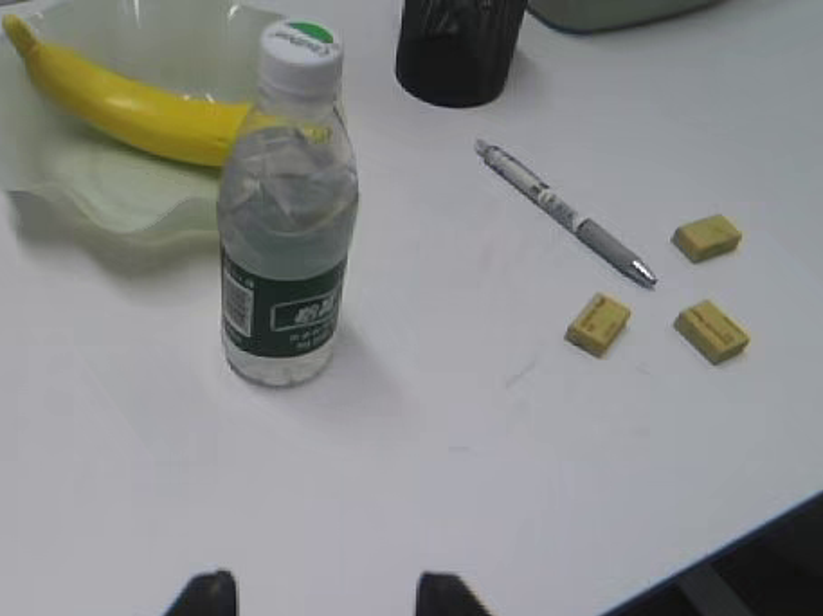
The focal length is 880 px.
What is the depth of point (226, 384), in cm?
43.6
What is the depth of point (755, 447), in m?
0.43
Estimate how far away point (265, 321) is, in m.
0.39
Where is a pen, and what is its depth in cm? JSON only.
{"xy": [497, 161], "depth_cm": 55.2}
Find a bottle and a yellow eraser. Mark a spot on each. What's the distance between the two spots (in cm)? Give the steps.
Bottle: at (287, 206), depth ≈ 35.2 cm
Yellow eraser: at (714, 334), depth ≈ 46.2 cm
Difference across the image ≈ 22.3 cm
Depth difference = 46.2 − 35.2 = 11.0 cm
Total distance = √(difference across the image² + depth difference²) = √(22.3² + 11.0²) = 24.9 cm
